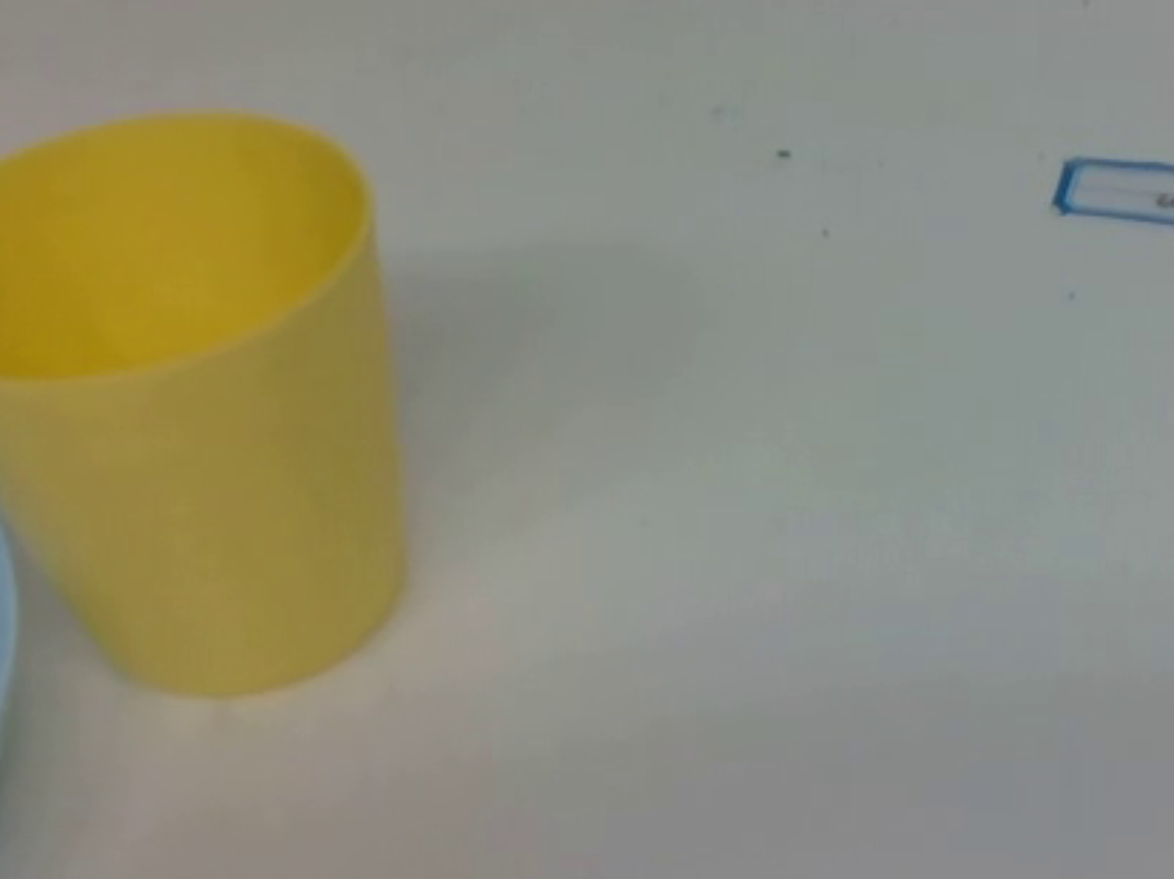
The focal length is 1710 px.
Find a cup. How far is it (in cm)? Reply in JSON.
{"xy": [166, 402], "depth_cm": 26.8}
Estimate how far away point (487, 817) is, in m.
0.303
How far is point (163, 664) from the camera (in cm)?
32.1
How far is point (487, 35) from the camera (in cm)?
50.2
